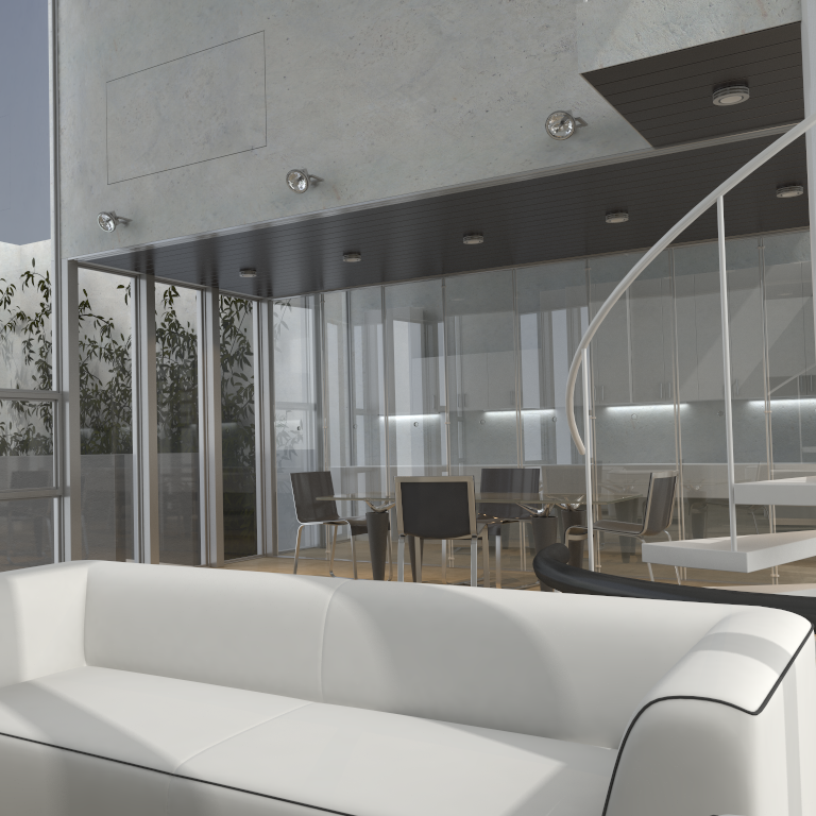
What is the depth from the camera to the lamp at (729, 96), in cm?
425.3
